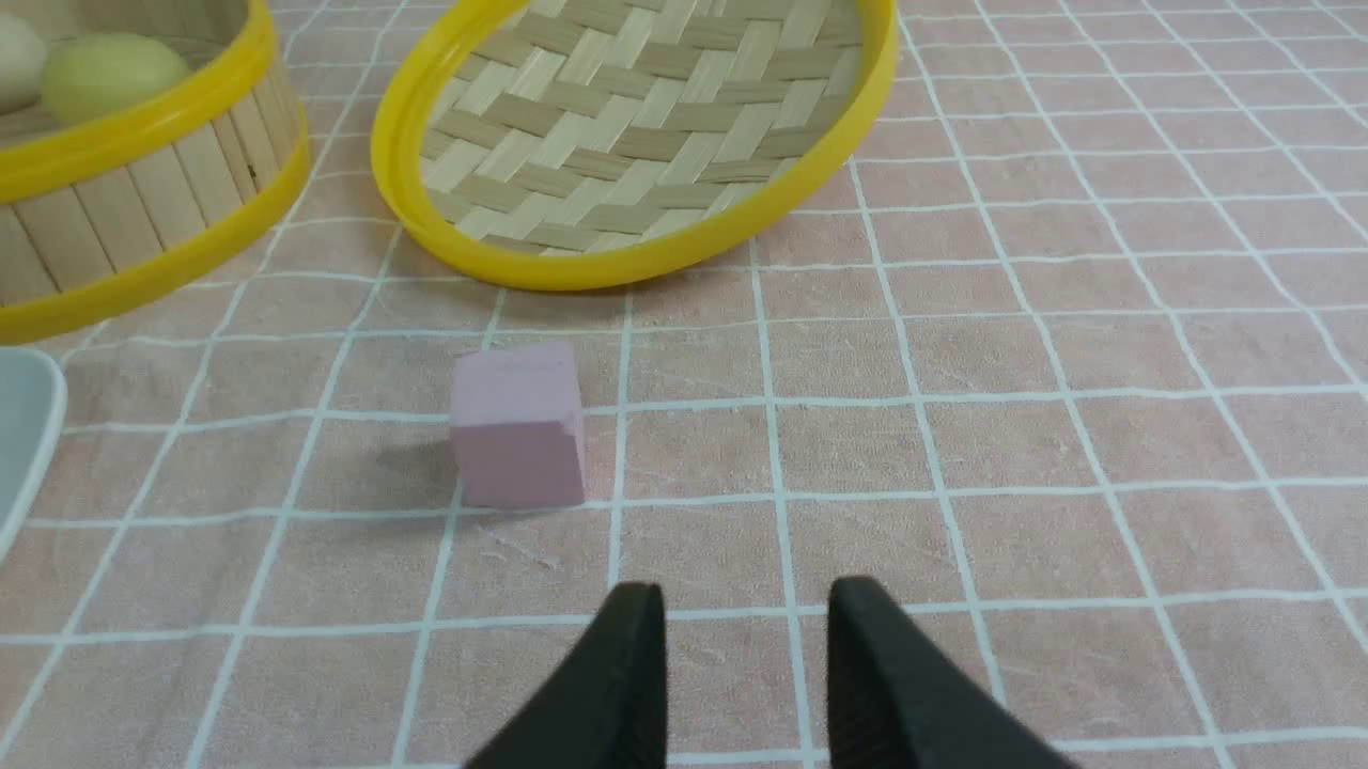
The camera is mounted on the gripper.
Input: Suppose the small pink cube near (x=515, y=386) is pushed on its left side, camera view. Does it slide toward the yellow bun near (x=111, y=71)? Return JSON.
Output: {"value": "no"}
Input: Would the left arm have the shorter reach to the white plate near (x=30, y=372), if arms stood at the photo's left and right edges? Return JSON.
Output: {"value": "yes"}
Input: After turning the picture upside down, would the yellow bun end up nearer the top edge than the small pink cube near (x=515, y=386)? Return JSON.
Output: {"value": "no"}
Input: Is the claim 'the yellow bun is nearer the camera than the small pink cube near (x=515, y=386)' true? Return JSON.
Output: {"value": "no"}
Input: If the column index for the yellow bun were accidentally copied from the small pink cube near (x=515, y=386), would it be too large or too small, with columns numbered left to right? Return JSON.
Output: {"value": "too large"}
